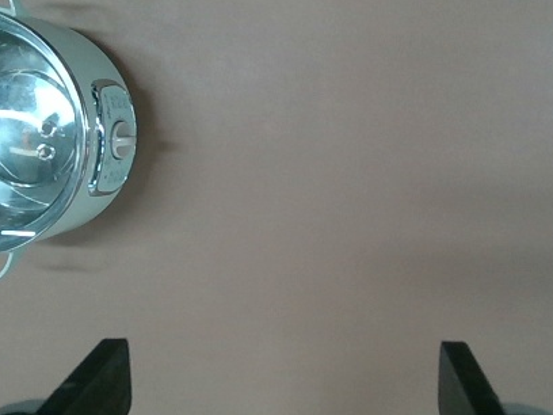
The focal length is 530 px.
Input: camera to the surface at column 94, row 275 distance pls
(Unit: centimeters)
Output: 68.4
Input: How far away from the viewer does the surface at column 433, row 223 sit (centimeters)?
Output: 61.9
Input: Work out how far the surface at column 439, row 320 is from the camera's viewpoint. (Unit: centimeters)
Output: 63.9
Input: From the camera's point of view, is the surface at column 145, row 201 more than 200 cm away? (Y/N)
Output: N
Input: Say the depth of the surface at column 278, row 50. (Unit: centimeters)
Output: 60.6
